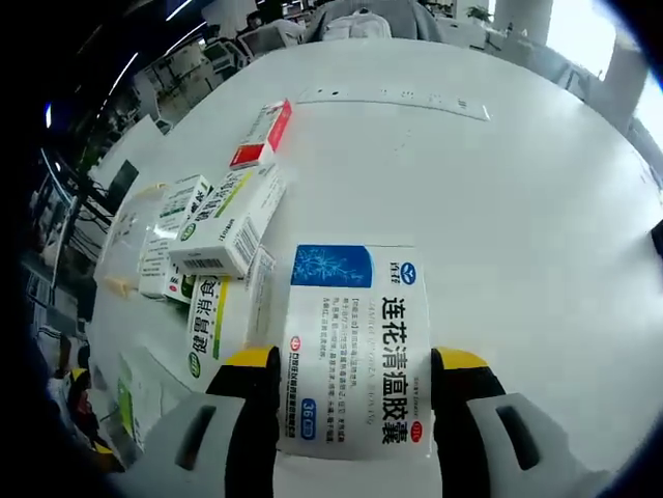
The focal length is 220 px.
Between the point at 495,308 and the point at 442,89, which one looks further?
the point at 442,89

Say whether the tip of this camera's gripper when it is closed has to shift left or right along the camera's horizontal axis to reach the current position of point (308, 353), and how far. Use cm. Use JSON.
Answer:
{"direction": "left", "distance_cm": 3.3}

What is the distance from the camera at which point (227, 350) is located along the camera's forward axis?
11.8 centimetres

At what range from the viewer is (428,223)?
0.172 metres

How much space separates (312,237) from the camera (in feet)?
0.583

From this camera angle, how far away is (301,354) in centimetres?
9.4

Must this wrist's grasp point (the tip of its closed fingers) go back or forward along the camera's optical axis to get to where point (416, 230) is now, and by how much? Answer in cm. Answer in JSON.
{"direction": "forward", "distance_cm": 4.3}

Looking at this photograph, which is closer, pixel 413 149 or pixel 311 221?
pixel 311 221

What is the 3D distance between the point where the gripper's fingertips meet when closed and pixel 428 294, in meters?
0.054

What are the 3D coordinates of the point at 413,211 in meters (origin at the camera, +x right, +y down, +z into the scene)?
(0.050, -0.035, 0.178)

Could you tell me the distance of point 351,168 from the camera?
20.4 centimetres

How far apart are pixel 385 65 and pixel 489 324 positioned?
1.588 ft

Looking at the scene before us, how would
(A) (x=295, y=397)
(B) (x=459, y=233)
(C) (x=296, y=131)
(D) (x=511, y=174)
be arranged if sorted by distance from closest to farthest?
(A) (x=295, y=397) → (B) (x=459, y=233) → (D) (x=511, y=174) → (C) (x=296, y=131)

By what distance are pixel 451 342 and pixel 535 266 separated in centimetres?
10.7

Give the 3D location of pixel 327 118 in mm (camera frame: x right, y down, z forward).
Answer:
(-35, -176, 249)

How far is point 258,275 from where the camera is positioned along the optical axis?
14.1cm

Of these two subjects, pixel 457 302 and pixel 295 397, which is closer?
pixel 295 397

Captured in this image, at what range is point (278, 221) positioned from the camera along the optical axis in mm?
188

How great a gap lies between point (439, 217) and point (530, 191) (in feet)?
0.419

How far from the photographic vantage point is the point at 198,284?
13.9cm

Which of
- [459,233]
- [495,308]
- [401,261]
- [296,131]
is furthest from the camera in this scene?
[296,131]

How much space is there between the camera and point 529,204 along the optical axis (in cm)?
17.0

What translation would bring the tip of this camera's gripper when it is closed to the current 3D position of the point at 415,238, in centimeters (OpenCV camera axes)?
(3.7, -6.7, 4.1)

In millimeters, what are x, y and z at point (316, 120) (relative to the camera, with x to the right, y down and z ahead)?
(-51, -175, 250)

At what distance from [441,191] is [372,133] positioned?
0.358ft

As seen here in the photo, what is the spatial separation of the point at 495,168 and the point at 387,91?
204 mm

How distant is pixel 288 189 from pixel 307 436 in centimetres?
20.1
